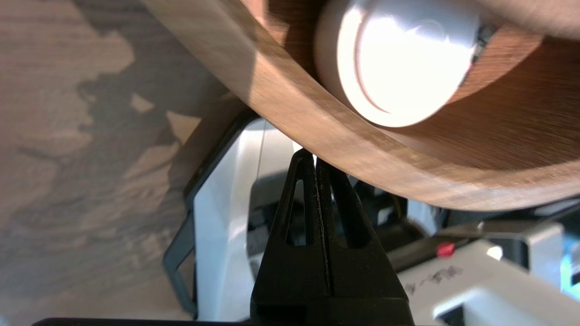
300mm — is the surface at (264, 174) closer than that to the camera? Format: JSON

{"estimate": false}

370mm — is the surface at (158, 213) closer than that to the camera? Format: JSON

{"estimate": false}

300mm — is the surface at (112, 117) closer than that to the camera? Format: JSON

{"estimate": false}

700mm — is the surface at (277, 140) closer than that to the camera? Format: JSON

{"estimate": true}

